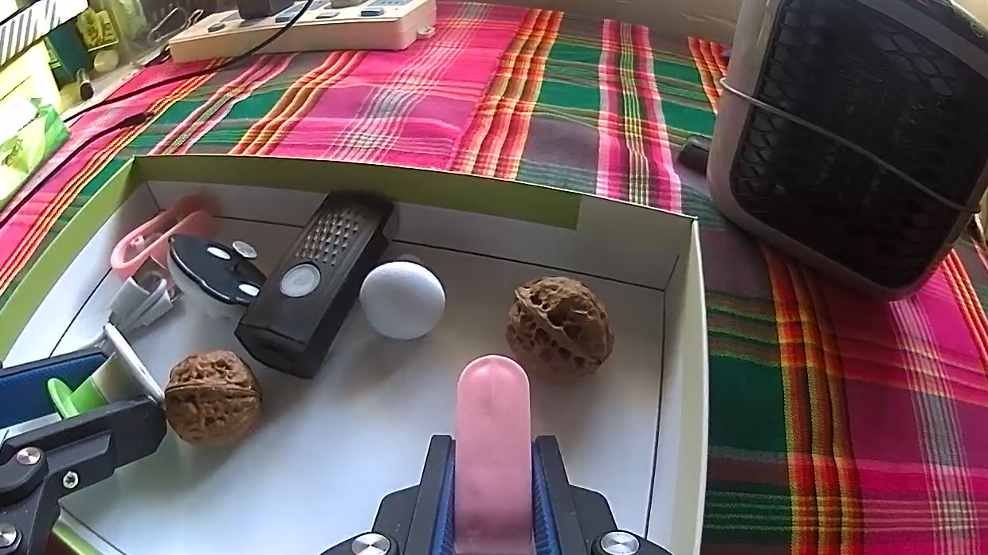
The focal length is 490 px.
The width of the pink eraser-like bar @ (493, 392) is 0.7 in.
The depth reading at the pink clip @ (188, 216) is 6.9 in.
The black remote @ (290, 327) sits 5.1 in from the camera.
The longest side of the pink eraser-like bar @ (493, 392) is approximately 1.8 in.
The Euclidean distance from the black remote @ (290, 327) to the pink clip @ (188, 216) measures 3.8 in.
